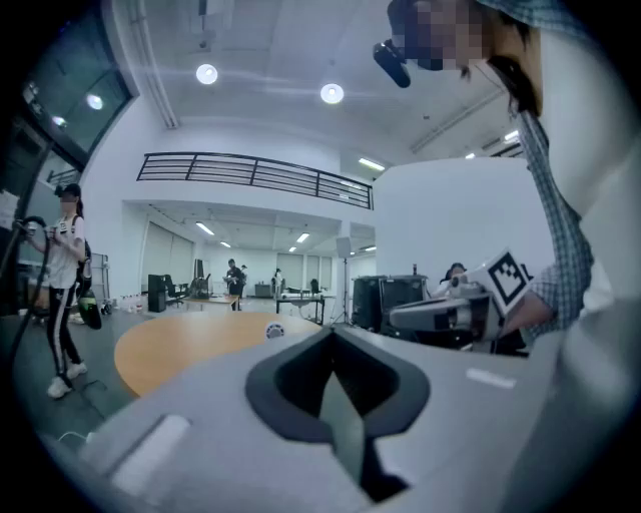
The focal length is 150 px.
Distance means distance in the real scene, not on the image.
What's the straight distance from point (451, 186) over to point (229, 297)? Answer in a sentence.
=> The actual distance between point (451, 186) and point (229, 297) is close to 4.3 m.
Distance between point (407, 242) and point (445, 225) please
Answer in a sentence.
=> The actual distance between point (407, 242) and point (445, 225) is close to 0.7 m.
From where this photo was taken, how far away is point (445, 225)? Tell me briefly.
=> The range from the camera to point (445, 225) is 1.7 m.
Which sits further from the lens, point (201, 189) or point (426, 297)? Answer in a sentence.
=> Comparing point (426, 297) with point (201, 189), the object at greater depth is point (201, 189).
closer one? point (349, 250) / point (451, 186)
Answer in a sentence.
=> Of point (349, 250) and point (451, 186), the shallower in depth is point (451, 186).
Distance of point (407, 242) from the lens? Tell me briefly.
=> In camera coordinates, point (407, 242) has a depth of 2.3 m.
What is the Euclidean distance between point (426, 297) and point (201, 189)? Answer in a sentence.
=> The real-world distance between point (426, 297) and point (201, 189) is approximately 3.8 m.
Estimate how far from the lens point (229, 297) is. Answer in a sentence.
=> Seen from the camera, point (229, 297) lies at a depth of 2.8 m.
